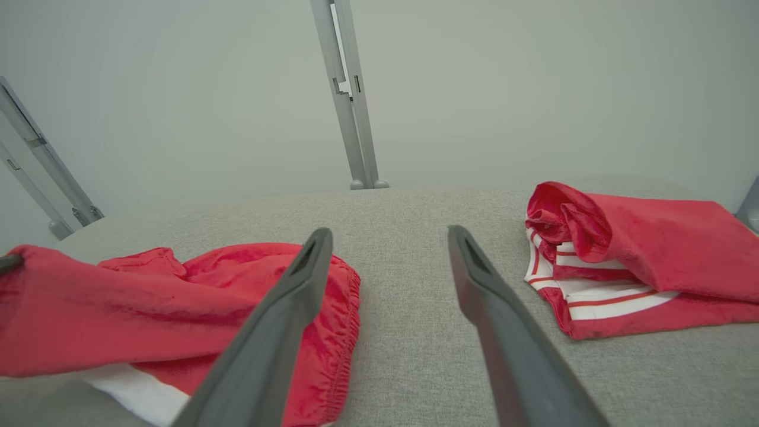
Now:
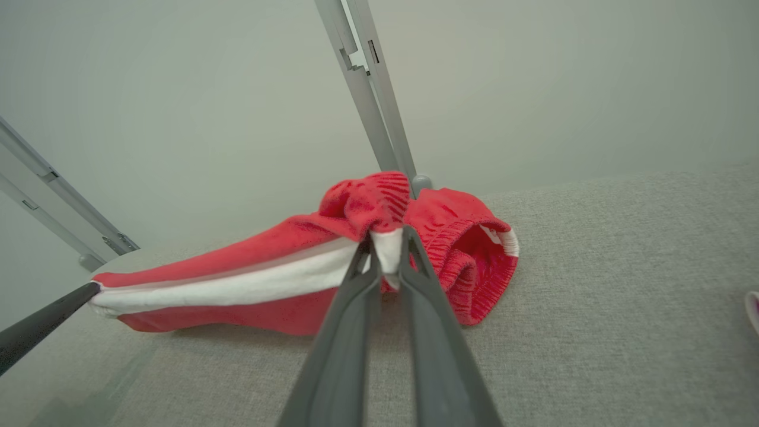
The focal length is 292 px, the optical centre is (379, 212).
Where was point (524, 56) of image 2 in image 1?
[459, 105]
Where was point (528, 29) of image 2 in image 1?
[461, 88]
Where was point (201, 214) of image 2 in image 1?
[183, 195]
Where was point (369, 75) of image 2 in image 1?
[351, 101]
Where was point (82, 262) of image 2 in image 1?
[51, 227]
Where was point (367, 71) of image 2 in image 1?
[351, 97]
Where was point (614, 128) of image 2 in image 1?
[515, 162]
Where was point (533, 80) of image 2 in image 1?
[464, 122]
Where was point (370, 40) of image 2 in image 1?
[356, 75]
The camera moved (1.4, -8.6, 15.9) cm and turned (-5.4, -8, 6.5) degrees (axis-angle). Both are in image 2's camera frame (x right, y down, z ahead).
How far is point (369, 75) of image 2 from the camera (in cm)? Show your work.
Same point in image 1: (351, 101)
Lens distortion: small
Without the rotation = (351, 101) rotated by (5.4, 8, -6.5) degrees = (377, 71)
Shift in x = 377 - 369 = 8 px, too small to triangulate
Estimated depth: about 50.1 cm
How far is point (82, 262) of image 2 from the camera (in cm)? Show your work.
Same point in image 1: (51, 227)
Lens distortion: too large to triangulate
Estimated depth: about 88.8 cm
